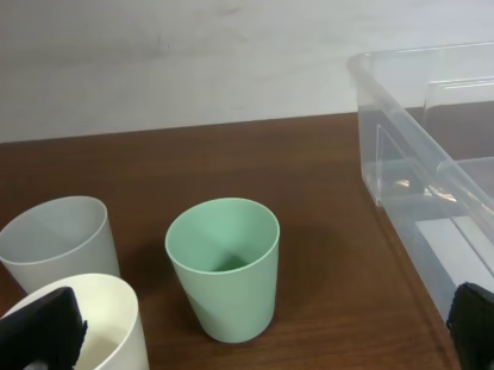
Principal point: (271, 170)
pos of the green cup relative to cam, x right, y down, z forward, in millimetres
(-37, 52, 305)
